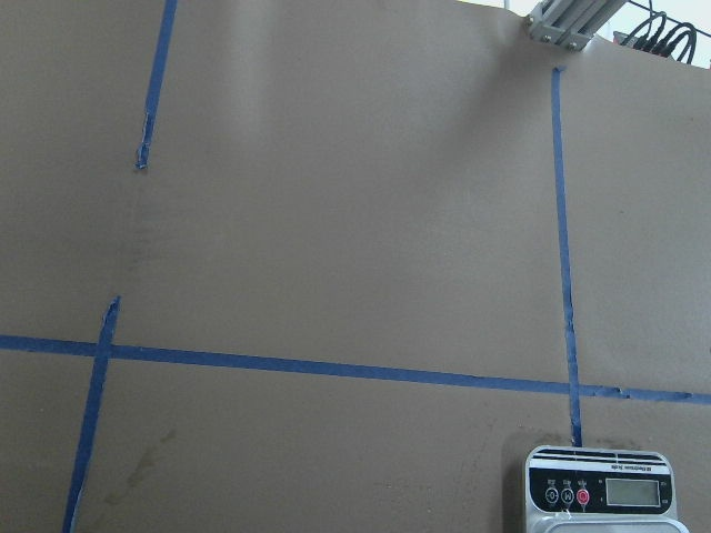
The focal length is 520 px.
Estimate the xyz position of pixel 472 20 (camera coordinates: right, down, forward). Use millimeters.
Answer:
(125, -267, 552)

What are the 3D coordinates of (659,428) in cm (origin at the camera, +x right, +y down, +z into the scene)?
(28.6, 15.0, 48.6)

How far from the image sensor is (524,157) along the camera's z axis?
0.53 metres

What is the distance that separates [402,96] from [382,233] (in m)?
0.15

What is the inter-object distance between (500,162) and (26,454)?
1.533 feet

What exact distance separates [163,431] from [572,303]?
1.240ft

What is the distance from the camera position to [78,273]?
1.278 ft

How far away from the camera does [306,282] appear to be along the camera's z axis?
433 millimetres

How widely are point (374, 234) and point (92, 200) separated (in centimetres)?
23.1

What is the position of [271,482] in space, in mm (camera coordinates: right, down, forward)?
(-63, 160, 387)

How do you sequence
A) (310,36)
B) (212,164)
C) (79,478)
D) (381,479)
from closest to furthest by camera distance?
(79,478)
(381,479)
(212,164)
(310,36)

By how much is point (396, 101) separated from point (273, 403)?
0.995 feet

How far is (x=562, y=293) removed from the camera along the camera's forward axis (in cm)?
49.6

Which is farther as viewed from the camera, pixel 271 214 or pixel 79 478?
pixel 271 214

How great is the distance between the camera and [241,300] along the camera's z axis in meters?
0.42

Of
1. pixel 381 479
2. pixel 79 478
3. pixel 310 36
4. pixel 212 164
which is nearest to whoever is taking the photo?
pixel 79 478

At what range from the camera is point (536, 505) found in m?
0.42

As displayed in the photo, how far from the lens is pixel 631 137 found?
570mm

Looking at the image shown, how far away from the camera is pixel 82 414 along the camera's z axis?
0.37 m

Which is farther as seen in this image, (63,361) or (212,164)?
(212,164)

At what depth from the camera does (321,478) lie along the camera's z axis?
0.40m

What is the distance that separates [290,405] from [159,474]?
10.4 cm

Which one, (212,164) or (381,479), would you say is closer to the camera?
(381,479)
